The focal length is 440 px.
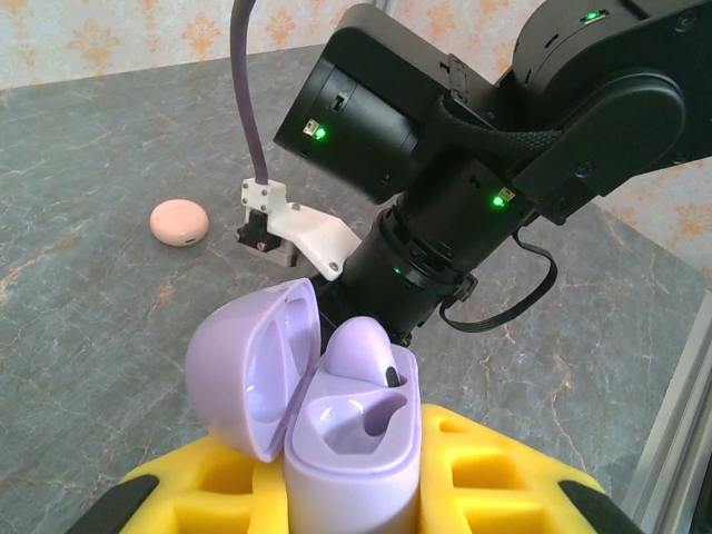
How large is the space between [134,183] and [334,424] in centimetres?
43.2

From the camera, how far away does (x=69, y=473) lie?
10.10 inches

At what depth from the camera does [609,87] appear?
0.473 ft

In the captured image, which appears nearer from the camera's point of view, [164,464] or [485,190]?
[164,464]

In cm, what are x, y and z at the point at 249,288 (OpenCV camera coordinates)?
(-8.8, 1.8, 38.0)

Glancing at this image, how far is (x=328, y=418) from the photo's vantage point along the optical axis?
0.070 m

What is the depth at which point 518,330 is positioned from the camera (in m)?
0.423

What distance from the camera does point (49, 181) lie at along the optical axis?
40.5cm

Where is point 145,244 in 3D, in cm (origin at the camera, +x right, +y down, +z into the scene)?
(-18.1, -2.1, 38.4)

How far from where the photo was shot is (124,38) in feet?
1.783

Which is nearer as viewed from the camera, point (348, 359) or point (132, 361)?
point (348, 359)

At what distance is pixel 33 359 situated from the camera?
0.295 meters

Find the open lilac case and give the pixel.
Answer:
[350,451]

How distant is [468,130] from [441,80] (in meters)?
0.023

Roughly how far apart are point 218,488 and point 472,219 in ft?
0.542

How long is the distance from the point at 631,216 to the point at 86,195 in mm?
714

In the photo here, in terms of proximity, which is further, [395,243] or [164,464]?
[395,243]

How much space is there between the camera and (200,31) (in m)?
0.608
